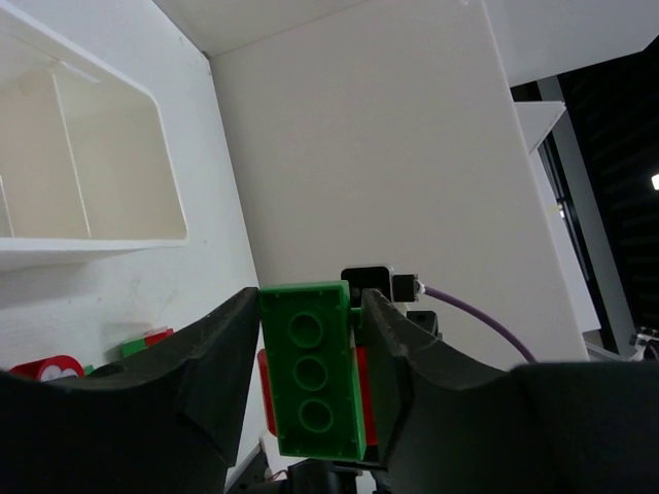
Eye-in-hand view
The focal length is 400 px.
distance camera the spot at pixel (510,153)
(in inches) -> Looking through the camera, the spot at pixel (510,153) is about 29.0 inches away.
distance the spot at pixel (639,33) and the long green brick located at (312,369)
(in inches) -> The straight-line distance between the spot at pixel (639,33) and the long green brick located at (312,369) is 58.1 inches.
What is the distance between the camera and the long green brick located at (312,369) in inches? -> From the viewpoint of this photo, the long green brick located at (312,369) is 5.5 inches away.
